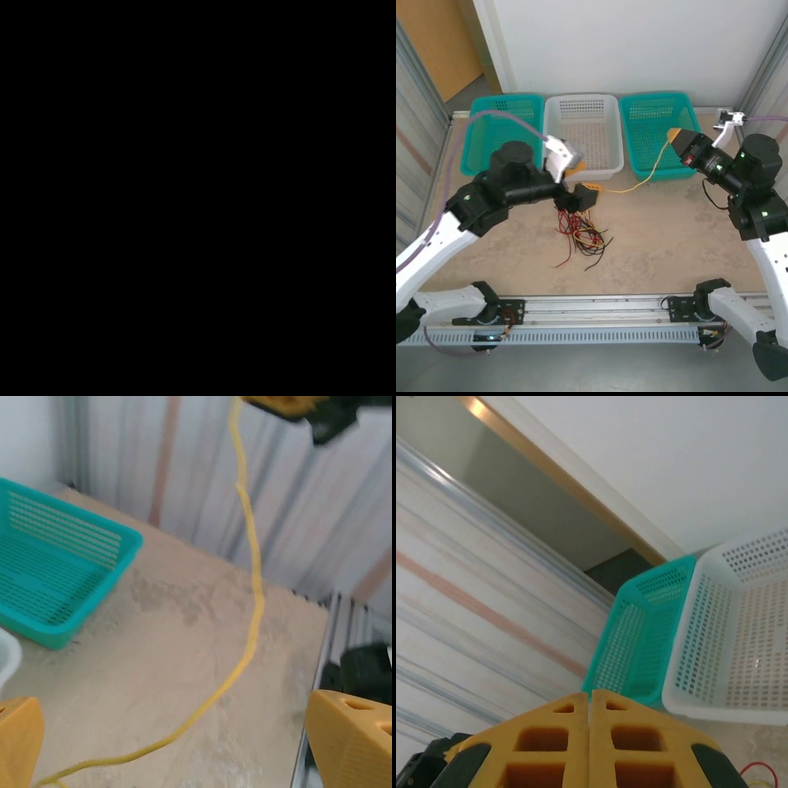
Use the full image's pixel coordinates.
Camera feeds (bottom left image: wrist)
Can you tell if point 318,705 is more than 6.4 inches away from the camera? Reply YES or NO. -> NO.
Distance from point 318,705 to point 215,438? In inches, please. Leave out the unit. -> 26.4
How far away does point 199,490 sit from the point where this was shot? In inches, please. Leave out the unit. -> 29.3
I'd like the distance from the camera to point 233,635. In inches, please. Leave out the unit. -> 23.6
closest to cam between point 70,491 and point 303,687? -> point 303,687
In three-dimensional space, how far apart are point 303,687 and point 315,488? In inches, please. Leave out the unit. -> 15.0
